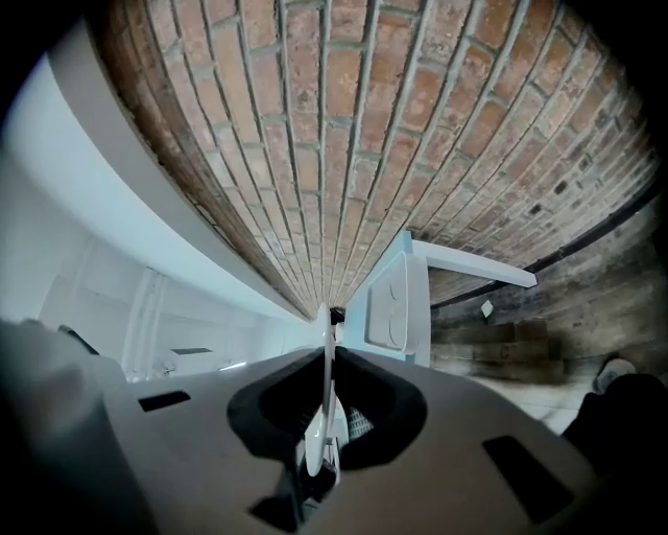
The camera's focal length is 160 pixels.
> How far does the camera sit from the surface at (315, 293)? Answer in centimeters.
Roughly 134.3 centimeters from the viewpoint.
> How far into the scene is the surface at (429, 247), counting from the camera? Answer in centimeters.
I'd estimate 42.1 centimeters.
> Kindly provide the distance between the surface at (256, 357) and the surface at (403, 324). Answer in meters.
Close to 4.728 meters.
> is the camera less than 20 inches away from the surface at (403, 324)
yes
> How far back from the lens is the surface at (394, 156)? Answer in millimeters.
251 millimeters or so.
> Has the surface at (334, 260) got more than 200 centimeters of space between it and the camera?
no
